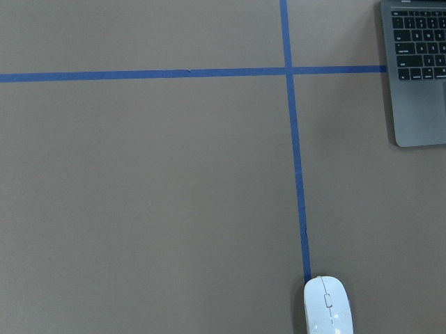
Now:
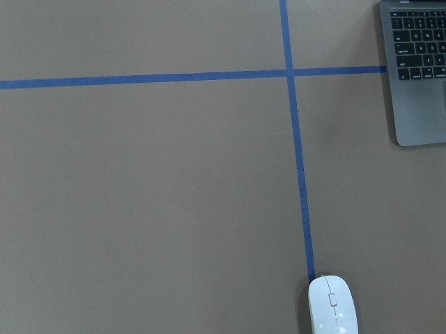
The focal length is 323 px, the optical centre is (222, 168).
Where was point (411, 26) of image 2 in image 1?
[412, 26]
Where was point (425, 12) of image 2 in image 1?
[426, 11]
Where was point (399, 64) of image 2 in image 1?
[399, 64]
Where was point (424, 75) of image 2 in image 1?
[425, 75]
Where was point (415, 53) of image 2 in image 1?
[416, 53]
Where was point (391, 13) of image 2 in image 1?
[393, 12]
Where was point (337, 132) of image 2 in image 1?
[336, 132]
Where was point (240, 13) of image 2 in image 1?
[240, 10]
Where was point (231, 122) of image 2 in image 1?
[228, 119]
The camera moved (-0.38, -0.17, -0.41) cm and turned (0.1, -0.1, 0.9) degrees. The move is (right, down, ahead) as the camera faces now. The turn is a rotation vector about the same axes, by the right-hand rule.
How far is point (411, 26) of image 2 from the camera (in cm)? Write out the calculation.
Same point in image 1: (412, 26)
Lens distortion: small
Corrected for the turn = (412, 26) rotated by (-0.1, 0.1, -0.9) degrees = (410, 24)
Shift in y = 24 - 26 = -2 px, too small to triangulate
Depth ≈ 46.3 cm
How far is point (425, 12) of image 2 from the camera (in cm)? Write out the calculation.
Same point in image 1: (426, 11)
Lens distortion: small
Corrected for the turn = (426, 11) rotated by (-0.1, 0.1, -0.9) degrees = (424, 8)
Shift in y = 8 - 12 = -4 px, too small to triangulate
Depth ≈ 46.8 cm
